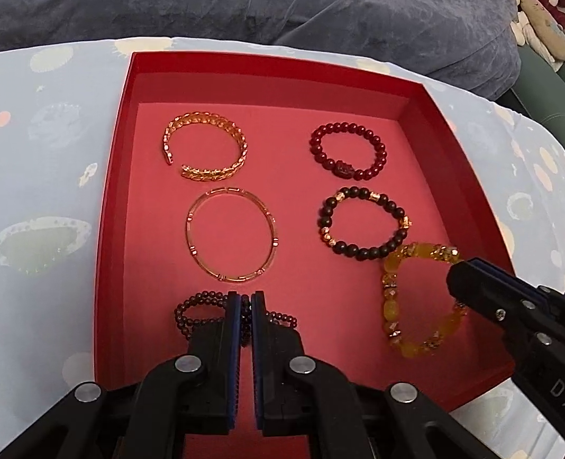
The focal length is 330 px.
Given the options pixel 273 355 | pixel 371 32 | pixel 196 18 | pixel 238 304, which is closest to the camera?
pixel 273 355

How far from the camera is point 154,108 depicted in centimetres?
22.1

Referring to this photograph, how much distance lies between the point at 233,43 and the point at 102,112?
0.158m

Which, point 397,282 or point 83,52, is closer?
point 397,282

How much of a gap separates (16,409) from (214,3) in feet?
2.393

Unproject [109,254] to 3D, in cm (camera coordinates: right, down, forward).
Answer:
(-7.8, 1.2, 13.3)

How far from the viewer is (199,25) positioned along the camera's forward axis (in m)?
0.588

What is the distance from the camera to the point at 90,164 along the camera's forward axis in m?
0.188

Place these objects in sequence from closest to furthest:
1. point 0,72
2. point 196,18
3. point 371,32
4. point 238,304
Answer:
point 238,304, point 0,72, point 196,18, point 371,32

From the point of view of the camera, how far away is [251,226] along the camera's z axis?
0.654 ft

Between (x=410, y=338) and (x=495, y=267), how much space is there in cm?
7.6

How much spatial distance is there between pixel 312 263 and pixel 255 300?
0.086 metres

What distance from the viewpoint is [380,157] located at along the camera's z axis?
0.832ft

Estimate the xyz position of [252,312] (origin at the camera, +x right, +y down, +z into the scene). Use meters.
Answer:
(-0.010, 0.029, 0.112)

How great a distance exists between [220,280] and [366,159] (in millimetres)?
154

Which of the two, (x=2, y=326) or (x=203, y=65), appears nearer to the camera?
(x=2, y=326)

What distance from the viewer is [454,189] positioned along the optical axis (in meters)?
0.232

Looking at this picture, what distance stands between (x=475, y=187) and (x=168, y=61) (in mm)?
239

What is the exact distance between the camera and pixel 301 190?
223mm

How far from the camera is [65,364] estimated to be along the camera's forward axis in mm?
131

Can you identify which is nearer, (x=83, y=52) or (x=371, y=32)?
(x=83, y=52)

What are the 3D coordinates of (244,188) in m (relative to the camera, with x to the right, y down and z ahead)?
(-0.025, -0.027, 0.211)

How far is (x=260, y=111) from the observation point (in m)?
0.247
